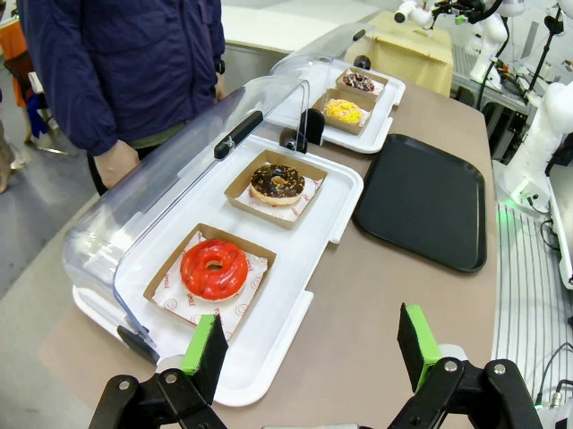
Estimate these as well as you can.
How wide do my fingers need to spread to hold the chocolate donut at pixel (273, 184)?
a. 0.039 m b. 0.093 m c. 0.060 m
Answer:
b
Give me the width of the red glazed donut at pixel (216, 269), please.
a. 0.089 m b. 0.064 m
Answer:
a
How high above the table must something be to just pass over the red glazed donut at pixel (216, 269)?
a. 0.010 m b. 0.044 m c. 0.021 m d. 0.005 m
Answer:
b
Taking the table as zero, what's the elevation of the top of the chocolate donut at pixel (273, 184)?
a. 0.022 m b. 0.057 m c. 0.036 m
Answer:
c
